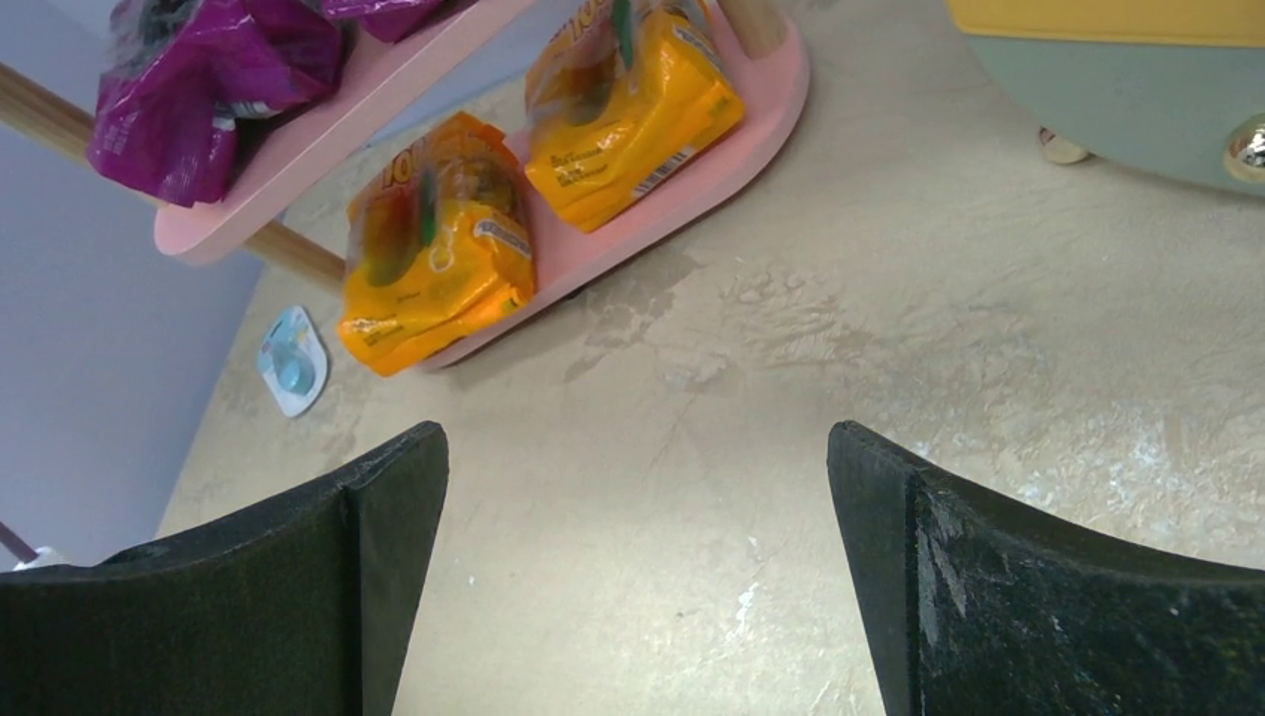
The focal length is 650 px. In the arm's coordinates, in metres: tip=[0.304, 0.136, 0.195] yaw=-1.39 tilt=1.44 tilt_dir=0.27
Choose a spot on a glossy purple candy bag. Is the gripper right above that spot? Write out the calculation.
Glossy purple candy bag: pixel (217, 60)
Going straight down, the gripper lands at: (873, 576)
Gap right in the picture: about -0.191 m
Gap up in the picture: about 0.209 m
Picture right, in the arm's axes = (cos(yaw), sin(yaw)) = (cos(-1.39), sin(-1.39)) = (0.180, -0.984)
Picture up, in the arm's axes = (-sin(yaw), cos(yaw)) = (0.984, 0.180)
Move = gap right * picture right + gap up * picture up = -0.191 * (0.180, -0.984) + 0.209 * (0.984, 0.180) = (0.171, 0.226) m
Target = tip + move = (0.304, 0.136) + (0.171, 0.226) = (0.475, 0.362) m
Distance to move = sqrt(0.171^2 + 0.226^2) = 0.283 m
Lined up (within 0.02 m)? 0.283 >= 0.02, so no
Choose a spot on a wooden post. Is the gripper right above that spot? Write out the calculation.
Wooden post: pixel (38, 112)
Going straight down, the gripper lands at: (873, 576)
Gap right in the picture: about -0.334 m
Gap up in the picture: about 0.237 m
Picture right, in the arm's axes = (cos(yaw), sin(yaw)) = (cos(-1.39), sin(-1.39)) = (0.180, -0.984)
Picture up, in the arm's axes = (-sin(yaw), cos(yaw)) = (0.984, 0.180)
Move = gap right * picture right + gap up * picture up = -0.334 * (0.180, -0.984) + 0.237 * (0.984, 0.180) = (0.173, 0.371) m
Target = tip + move = (0.304, 0.136) + (0.173, 0.371) = (0.477, 0.507) m
Distance to move = sqrt(0.173^2 + 0.371^2) = 0.409 m
Lined up (within 0.02 m)? 0.409 >= 0.02, so no
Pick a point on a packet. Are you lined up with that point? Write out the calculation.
Packet: pixel (440, 272)
Going straight down, the gripper lands at: (873, 576)
Gap right in the picture: about -0.229 m
Gap up in the picture: about 0.212 m
Picture right, in the arm's axes = (cos(yaw), sin(yaw)) = (cos(-1.39), sin(-1.39)) = (0.180, -0.984)
Picture up, in the arm's axes = (-sin(yaw), cos(yaw)) = (0.984, 0.180)
Move = gap right * picture right + gap up * picture up = -0.229 * (0.180, -0.984) + 0.212 * (0.984, 0.180) = (0.167, 0.263) m
Target = tip + move = (0.304, 0.136) + (0.167, 0.263) = (0.471, 0.399) m
Distance to move = sqrt(0.167^2 + 0.263^2) = 0.312 m
Lined up (within 0.02 m)? 0.312 >= 0.02, so no
